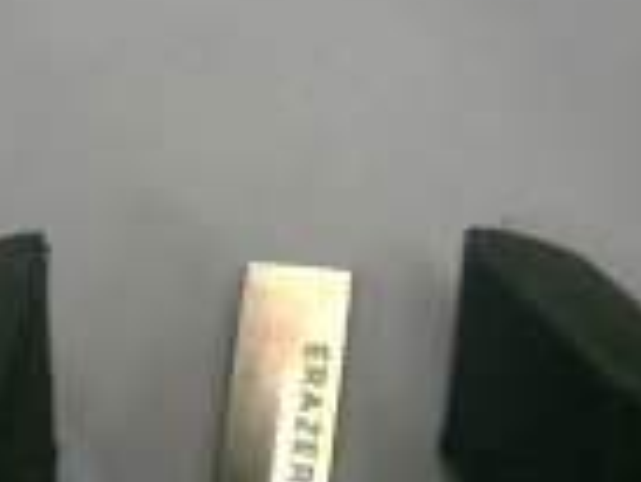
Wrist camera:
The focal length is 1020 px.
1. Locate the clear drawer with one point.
The camera can't see the clear drawer from here.
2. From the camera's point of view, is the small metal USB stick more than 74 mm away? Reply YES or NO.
YES
